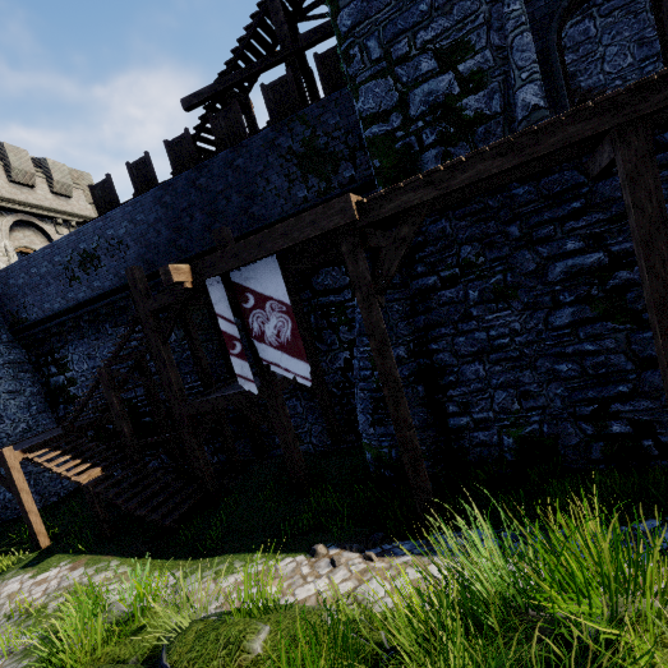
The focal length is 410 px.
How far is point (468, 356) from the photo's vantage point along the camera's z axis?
340 inches

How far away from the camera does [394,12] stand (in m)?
8.90

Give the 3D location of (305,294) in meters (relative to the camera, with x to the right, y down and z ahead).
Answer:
(-0.94, -1.26, 13.42)

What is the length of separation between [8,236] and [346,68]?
61.3 feet

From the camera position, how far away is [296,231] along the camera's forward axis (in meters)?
7.30

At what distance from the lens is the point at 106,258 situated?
49.6 ft

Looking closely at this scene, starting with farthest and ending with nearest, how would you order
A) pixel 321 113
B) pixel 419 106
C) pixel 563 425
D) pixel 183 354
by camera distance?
pixel 183 354 > pixel 321 113 > pixel 419 106 > pixel 563 425

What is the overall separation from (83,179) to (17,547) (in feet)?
69.7

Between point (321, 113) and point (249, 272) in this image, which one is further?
point (321, 113)

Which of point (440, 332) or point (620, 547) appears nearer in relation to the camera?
point (620, 547)

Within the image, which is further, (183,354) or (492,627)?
(183,354)

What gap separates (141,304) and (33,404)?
10416 millimetres

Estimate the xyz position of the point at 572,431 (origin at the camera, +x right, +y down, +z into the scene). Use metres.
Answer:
(4.53, 1.87, 7.87)

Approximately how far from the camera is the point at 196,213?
13.6m

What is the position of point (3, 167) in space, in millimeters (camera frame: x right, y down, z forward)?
(-16099, -8020, 19716)

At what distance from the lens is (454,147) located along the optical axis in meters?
8.90

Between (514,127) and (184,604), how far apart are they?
9.56 metres

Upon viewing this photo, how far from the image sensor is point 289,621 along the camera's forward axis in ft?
11.4

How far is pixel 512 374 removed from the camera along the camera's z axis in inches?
326

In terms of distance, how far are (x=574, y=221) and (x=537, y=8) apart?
4.45 metres

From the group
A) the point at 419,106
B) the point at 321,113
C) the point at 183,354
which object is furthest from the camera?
the point at 183,354

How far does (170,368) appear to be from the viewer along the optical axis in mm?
11246

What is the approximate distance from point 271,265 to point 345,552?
5537 mm
